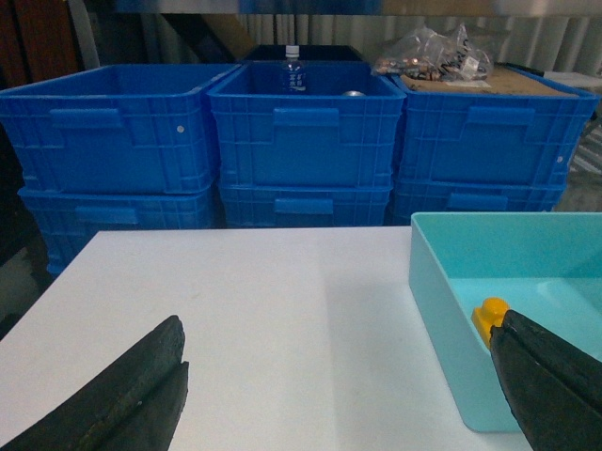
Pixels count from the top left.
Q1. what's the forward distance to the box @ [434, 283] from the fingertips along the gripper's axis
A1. 23.8 cm.

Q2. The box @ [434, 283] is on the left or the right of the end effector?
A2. Right.

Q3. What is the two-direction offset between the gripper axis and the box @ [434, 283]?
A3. Right by 12.1 cm; down by 17.5 cm.

